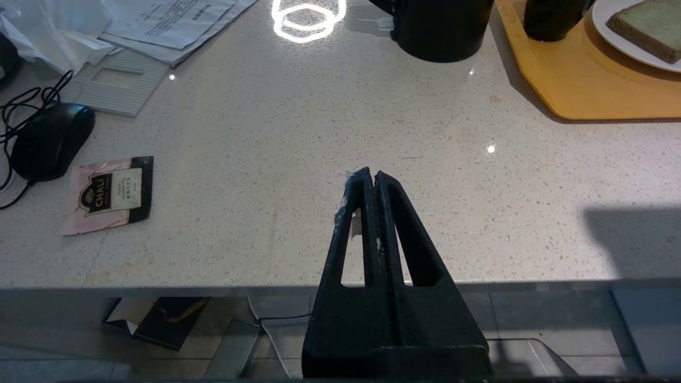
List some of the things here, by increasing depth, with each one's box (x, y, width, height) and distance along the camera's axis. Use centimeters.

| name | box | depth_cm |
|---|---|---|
| pink tea bag packet | [62, 156, 91, 79] | 38.9 |
| black computer mouse | [11, 103, 84, 78] | 40.7 |
| black mug | [370, 0, 124, 62] | 46.8 |
| gray plastic panel | [61, 49, 108, 67] | 47.5 |
| orange tray | [496, 0, 185, 120] | 47.9 |
| white paper sheet | [100, 0, 156, 66] | 50.0 |
| white plastic bag | [0, 0, 114, 74] | 51.2 |
| white paper sheet | [103, 0, 133, 49] | 55.0 |

